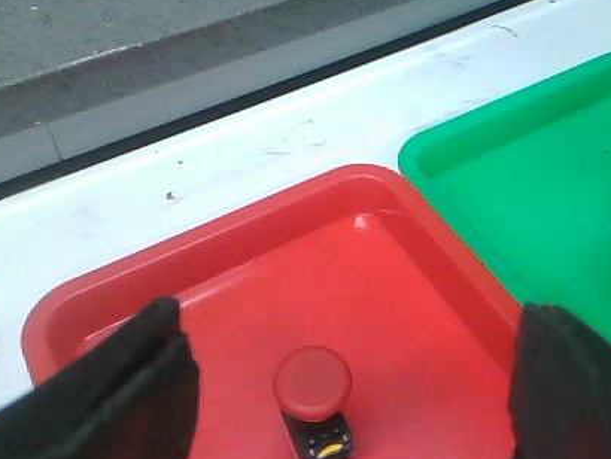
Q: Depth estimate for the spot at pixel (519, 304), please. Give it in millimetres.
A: Approx. 436 millimetres
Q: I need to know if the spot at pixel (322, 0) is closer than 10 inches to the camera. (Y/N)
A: N
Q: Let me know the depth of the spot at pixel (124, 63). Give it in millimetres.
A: Approx. 524 millimetres
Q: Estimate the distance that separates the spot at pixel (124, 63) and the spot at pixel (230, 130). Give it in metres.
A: Approx. 0.107 metres
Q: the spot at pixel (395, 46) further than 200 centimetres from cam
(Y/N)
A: N
